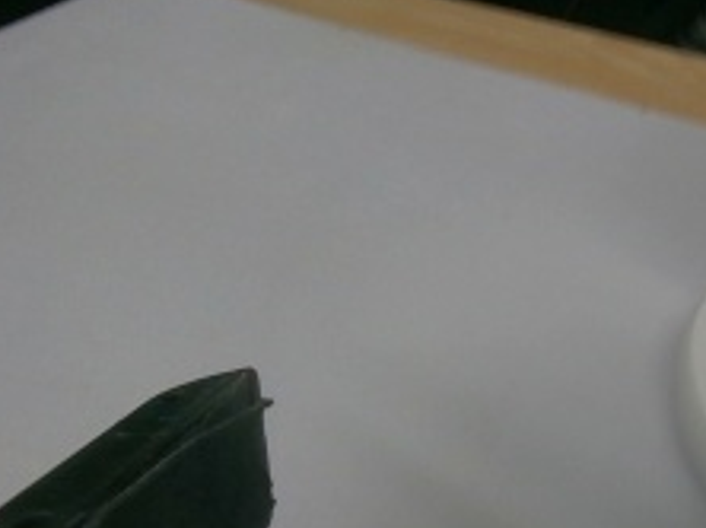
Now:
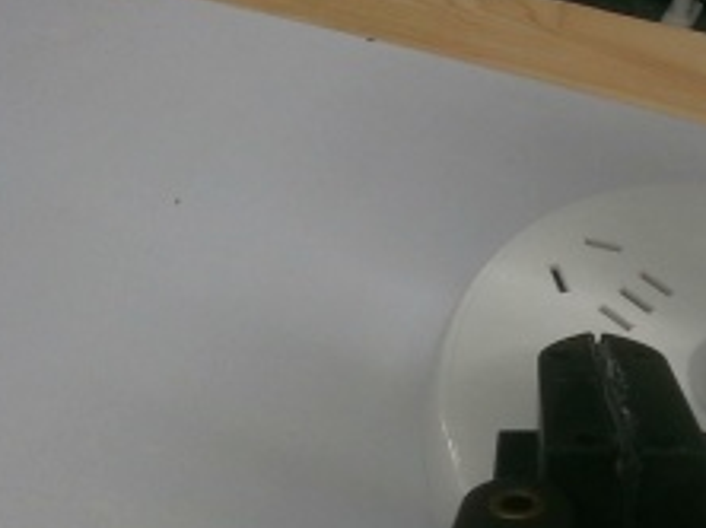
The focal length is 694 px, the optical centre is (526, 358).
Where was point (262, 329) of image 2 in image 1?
[562, 305]
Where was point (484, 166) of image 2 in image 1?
out of view
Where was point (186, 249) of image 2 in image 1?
[513, 250]
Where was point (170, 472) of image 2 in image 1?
[504, 383]
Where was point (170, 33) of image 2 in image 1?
[502, 104]
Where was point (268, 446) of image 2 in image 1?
[565, 376]
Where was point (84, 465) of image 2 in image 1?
[453, 372]
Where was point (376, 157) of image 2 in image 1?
[644, 198]
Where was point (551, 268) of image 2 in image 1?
out of view
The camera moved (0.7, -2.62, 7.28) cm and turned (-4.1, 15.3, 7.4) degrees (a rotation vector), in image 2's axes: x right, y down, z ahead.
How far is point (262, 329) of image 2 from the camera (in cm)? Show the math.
Match in image 1: (562, 305)
Lens distortion: small
With the camera's turn undone = (562, 305) rotated by (4.1, -15.3, -7.4) degrees = (363, 261)
Parallax in x = 363 - 262 = 101 px
Pixels from centre = 363 - 526 = -163 px
Depth = (focal length * move right - pixels from centre * move ahead) / parallax = (694 * 0.7 - (-163) * 7.28) / 101 = (485.8 - (-1186.64)) / 101 = 1672.44 / 101 = 16.6 cm
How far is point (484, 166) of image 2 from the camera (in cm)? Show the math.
Match in image 1: out of view, so can't triangulate
Depth by eye ~ 20.6 cm
